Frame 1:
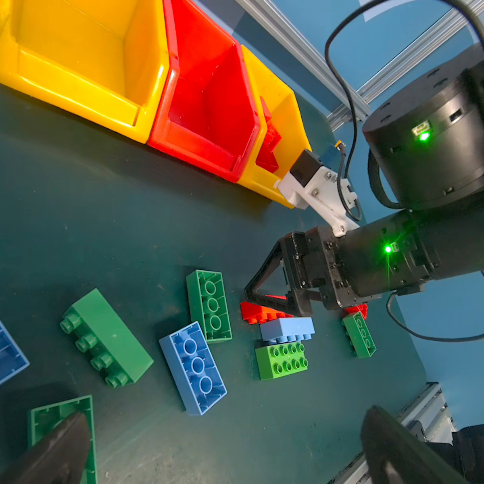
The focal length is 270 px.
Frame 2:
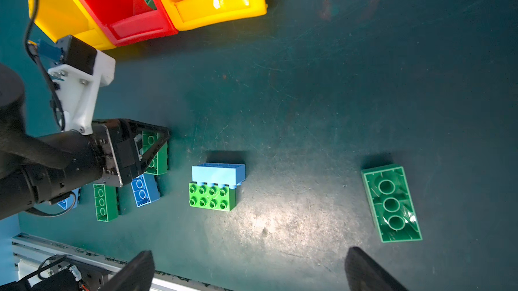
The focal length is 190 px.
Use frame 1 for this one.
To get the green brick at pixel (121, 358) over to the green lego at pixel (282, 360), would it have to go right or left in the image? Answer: right
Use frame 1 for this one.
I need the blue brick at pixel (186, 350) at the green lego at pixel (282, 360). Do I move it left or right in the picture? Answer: right
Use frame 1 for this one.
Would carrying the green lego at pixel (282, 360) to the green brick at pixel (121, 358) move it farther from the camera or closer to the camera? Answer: closer
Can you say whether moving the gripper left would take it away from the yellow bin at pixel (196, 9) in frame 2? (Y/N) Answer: N
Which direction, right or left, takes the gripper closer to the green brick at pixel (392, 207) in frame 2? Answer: right
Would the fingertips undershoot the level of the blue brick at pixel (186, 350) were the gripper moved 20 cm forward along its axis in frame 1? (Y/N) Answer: N
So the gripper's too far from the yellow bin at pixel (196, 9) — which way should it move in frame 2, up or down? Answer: up
